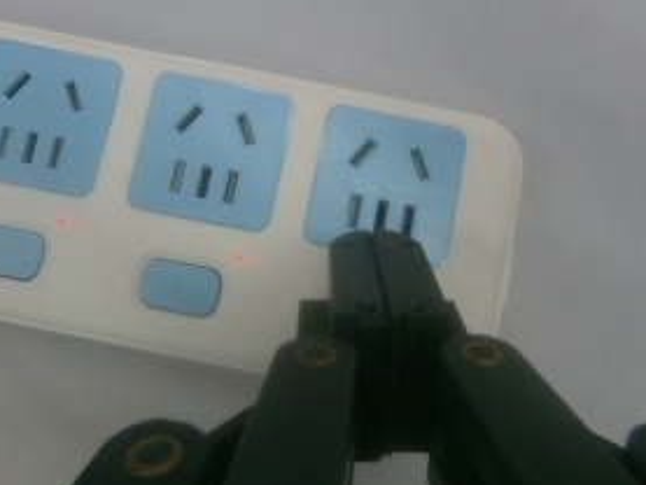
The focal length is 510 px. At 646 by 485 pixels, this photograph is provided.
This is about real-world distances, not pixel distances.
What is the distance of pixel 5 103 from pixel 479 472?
0.126 meters

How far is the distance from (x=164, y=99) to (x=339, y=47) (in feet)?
0.195

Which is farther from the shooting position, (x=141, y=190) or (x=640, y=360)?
(x=640, y=360)

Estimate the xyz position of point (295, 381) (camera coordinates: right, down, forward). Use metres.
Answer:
(-0.004, 0.018, 0.066)

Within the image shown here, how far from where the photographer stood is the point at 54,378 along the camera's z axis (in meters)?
0.142

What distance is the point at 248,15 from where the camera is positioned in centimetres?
15.3

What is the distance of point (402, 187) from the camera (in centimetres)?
11.9

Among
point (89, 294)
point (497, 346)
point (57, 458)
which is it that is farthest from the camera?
point (57, 458)

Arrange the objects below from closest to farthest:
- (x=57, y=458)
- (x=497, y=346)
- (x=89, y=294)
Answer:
(x=497, y=346) → (x=89, y=294) → (x=57, y=458)

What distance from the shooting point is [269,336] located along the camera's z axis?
0.116m

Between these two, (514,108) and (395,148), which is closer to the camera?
(395,148)

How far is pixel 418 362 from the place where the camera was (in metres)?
0.079

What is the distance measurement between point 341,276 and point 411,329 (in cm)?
1.5

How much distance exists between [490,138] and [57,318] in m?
0.110

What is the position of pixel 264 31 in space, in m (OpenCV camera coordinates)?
(-0.018, -0.064, 0.153)

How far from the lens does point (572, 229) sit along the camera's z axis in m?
0.149

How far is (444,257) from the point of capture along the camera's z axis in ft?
0.387

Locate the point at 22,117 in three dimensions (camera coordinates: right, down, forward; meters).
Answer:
(-0.071, -0.030, 0.119)

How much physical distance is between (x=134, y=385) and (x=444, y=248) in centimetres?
9.3

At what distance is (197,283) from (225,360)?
19 mm

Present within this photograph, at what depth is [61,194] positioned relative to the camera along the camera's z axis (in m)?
0.118

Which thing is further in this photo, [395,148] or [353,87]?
[353,87]

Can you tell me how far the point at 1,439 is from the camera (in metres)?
0.140
